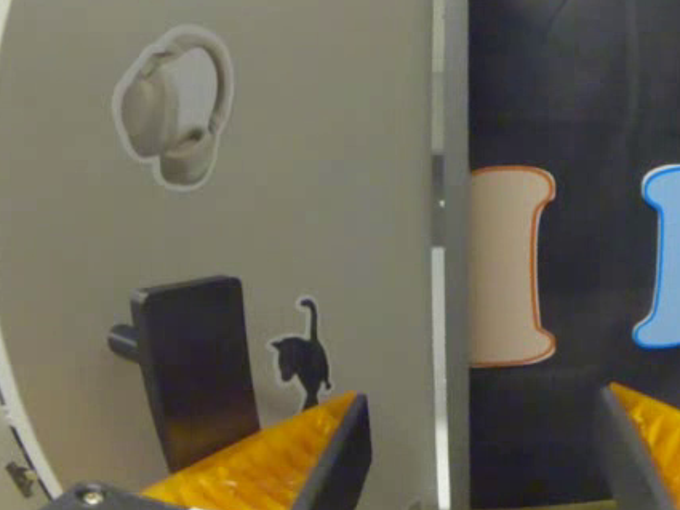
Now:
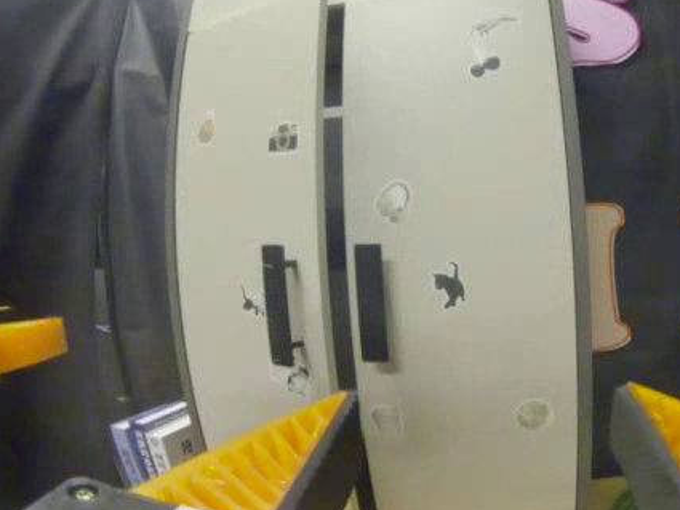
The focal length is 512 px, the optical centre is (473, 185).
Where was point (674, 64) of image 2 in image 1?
out of view
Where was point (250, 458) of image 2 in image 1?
on the gripper
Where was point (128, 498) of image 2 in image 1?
on the gripper
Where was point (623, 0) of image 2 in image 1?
out of view
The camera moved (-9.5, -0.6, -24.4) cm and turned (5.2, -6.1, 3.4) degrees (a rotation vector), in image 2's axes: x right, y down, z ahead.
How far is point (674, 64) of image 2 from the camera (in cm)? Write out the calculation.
Same point in image 1: out of view, so can't triangulate
Depth ≈ 93.9 cm
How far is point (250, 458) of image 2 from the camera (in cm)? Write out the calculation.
Same point in image 1: it moves with the camera, so can't triangulate
Depth ≈ 10.3 cm
